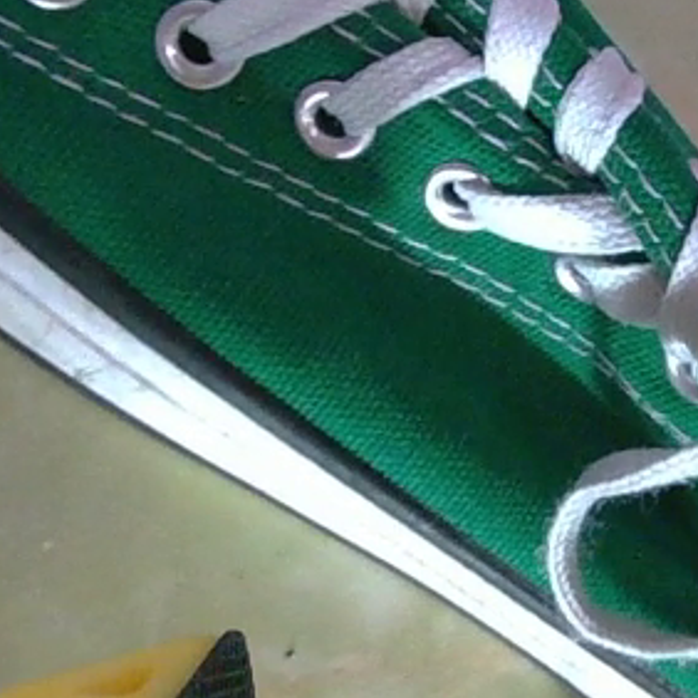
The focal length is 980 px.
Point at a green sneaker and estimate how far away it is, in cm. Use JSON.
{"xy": [157, 30], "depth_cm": 10.7}
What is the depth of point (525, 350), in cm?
12.3
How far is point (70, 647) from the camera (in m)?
0.121
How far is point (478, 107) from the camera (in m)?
0.107
